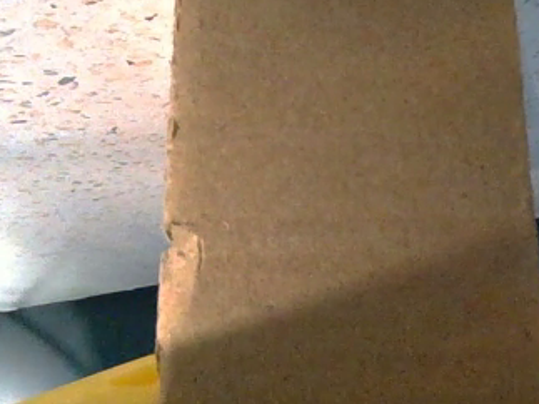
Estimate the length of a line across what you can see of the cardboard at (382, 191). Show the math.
Real size: about 3.8 cm
Opposite edges: (167, 193), (527, 191)
Apparent size = sqrt((527 - 167)^2 + (193 - 191)^2) = 360 px
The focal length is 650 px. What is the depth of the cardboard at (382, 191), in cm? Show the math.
Depth = focal length * real size / apparent size = 650 * 3.8 / 360 = 6.9 cm
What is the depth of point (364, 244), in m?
0.067
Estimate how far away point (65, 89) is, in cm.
15.1
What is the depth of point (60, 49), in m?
0.131
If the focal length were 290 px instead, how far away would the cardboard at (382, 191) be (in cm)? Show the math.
Depth = focal length * real size / apparent size = 290 * 3.8 / 360 = 3.1 cm
